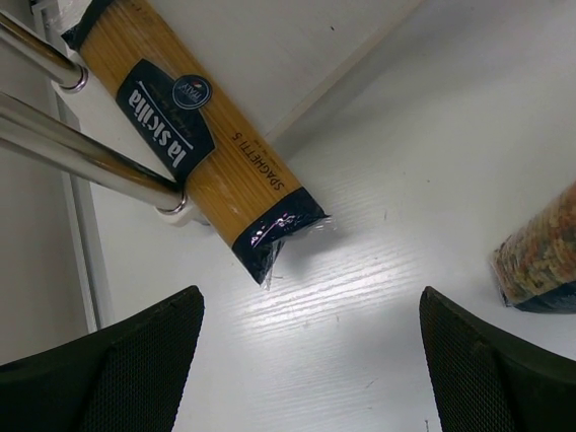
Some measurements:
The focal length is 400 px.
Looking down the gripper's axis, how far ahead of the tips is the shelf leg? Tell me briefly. 10.2 centimeters or so.
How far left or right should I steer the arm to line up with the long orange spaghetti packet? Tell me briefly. Probably 9.5 centimeters to the left.
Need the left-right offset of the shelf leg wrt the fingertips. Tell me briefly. From here, 13.1 centimeters to the left.
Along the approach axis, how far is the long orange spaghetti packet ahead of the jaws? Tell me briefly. That'd be 17.2 centimeters.
